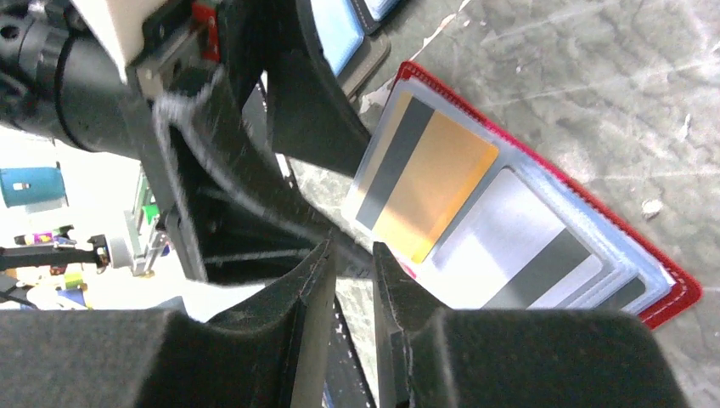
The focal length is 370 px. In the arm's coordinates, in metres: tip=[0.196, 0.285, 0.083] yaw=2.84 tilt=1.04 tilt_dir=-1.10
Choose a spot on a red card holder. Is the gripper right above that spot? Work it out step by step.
Red card holder: at (683, 297)
Spot straight below the gripper: (444, 224)
Gap right in the picture ≈ 0.093 m
Gap up in the picture ≈ -0.010 m
Picture right, in the arm's axes = (cos(yaw), sin(yaw)) = (cos(2.84), sin(2.84)) = (-0.955, 0.297)
Picture up, in the arm's axes = (-sin(yaw), cos(yaw)) = (-0.297, -0.955)
Move = gap right · picture right + gap up · picture up = 0.093 · (-0.955, 0.297) + (-0.010) · (-0.297, -0.955) = (-0.086, 0.037) m
Target = tip + move = (0.196, 0.285) + (-0.086, 0.037) = (0.110, 0.322) m
Length of the move = √((-0.086)² + 0.037²) = 0.094 m
Lined up (within 0.02 m)? 0.094 ≥ 0.02, so no
